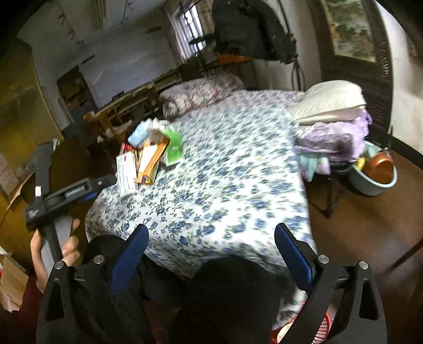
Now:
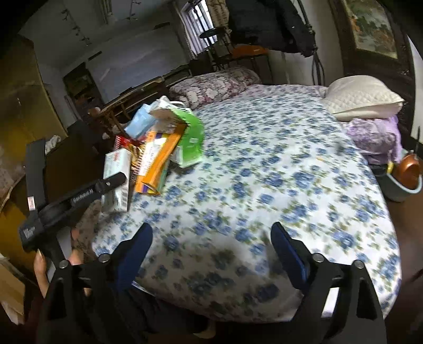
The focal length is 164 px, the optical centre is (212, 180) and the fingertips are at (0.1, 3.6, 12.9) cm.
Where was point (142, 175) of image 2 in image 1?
[141, 171]
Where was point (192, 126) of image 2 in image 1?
[174, 139]
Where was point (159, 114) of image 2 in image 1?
[152, 130]
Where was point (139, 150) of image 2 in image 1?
[139, 154]
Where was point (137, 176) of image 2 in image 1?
[138, 172]
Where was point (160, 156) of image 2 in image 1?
[153, 158]
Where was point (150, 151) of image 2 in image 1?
[146, 154]
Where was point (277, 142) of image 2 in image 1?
[231, 147]
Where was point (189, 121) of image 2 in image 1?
[171, 136]
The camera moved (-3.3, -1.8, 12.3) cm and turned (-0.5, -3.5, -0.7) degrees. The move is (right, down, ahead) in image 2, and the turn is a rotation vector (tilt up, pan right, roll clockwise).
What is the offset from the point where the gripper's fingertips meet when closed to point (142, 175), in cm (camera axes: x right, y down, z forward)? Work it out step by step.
Match in image 1: (141, 171)
Lens distortion: too large to triangulate
Depth ≈ 23.5 cm
Right of the camera ≈ -10.7 cm
Down from the camera ≈ -0.8 cm
From the fingertips = (right, down, depth) - fingertips = (-10.7, -0.8, 23.5) - (0.1, 3.6, 12.9) = (-10.8, -4.4, 10.6) cm
Would the fingertips close on that exact spot? no
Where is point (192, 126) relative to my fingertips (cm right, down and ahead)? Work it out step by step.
Match in image 1: (174, 139)
Lens distortion: too large to triangulate
Depth ≈ 18.9 cm
Right of the camera ≈ -2.4 cm
Down from the camera ≈ -6.5 cm
From the fingertips = (right, down, depth) - fingertips = (-2.4, -6.5, 18.9) - (0.1, 3.6, 12.9) = (-2.5, -10.1, 6.0) cm
Would the fingertips close on that exact spot? no
